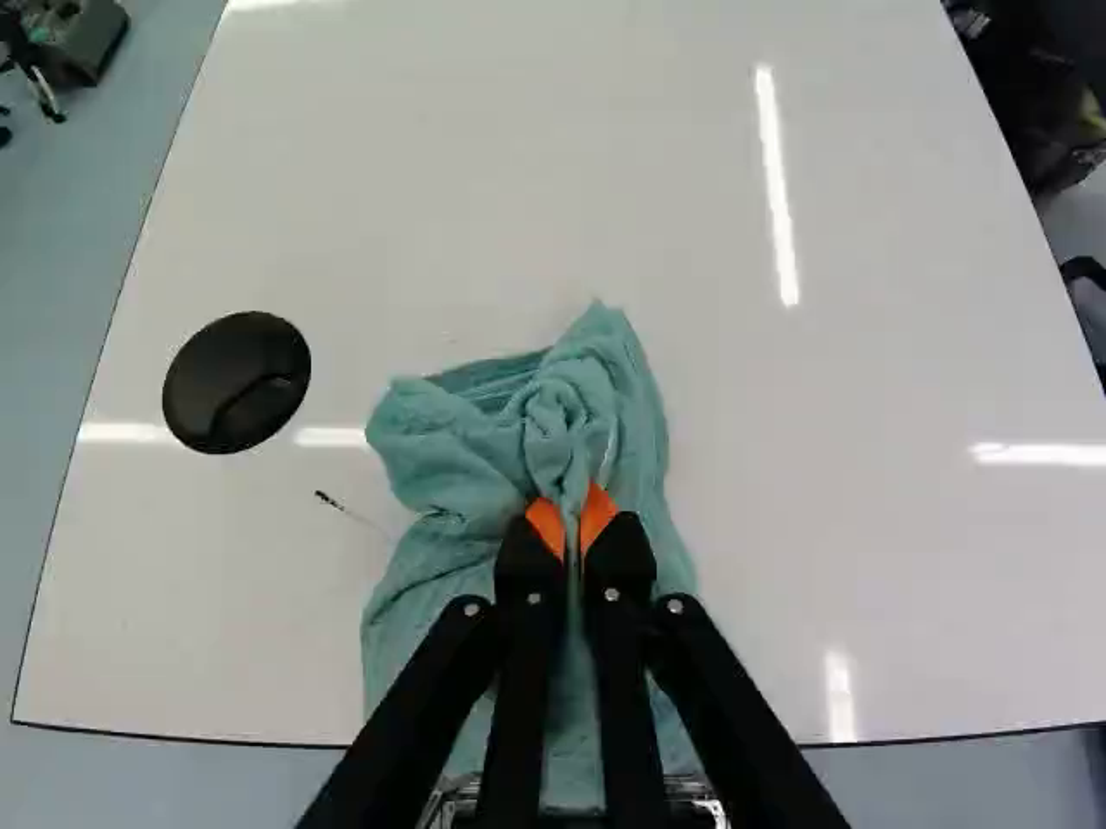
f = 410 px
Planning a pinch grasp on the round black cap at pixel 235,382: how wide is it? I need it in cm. I'd put it at 9.1 cm.
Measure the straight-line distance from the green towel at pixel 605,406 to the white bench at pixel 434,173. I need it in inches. Just about 8.5 in.
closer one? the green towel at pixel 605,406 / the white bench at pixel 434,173 Looks like the green towel.
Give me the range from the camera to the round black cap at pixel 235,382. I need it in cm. 24.0 cm, roughly.
